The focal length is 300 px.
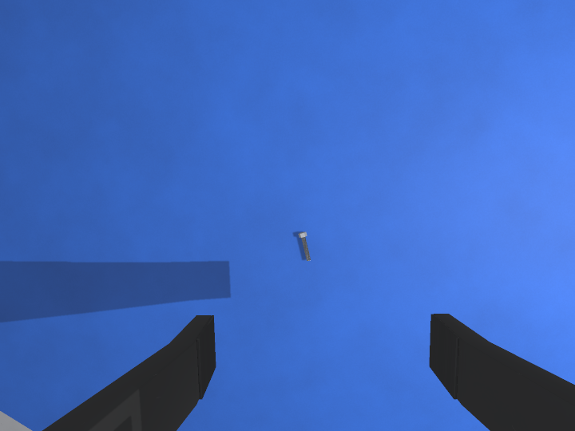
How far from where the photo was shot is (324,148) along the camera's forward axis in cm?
19.5

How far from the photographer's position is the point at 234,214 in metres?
0.202

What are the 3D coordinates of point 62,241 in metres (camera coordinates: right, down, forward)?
(-0.159, 0.018, 0.211)

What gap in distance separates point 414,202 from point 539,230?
8.1 centimetres

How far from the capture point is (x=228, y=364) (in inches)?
8.33

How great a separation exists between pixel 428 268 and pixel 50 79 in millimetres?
284

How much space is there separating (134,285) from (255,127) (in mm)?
139

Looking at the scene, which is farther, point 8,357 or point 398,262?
point 8,357

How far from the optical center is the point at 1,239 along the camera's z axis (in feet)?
0.699

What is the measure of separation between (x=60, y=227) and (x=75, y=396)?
126mm

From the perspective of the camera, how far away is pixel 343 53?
0.619 feet

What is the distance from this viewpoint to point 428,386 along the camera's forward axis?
0.205 m

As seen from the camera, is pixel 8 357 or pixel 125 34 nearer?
pixel 125 34

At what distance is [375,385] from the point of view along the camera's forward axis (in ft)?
0.679

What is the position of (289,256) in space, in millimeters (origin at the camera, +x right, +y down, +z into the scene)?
(1, 28, 202)

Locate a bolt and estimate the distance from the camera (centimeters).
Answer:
[305, 244], 19.8 centimeters

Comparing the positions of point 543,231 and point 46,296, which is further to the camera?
point 46,296

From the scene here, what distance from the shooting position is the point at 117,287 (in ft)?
0.693
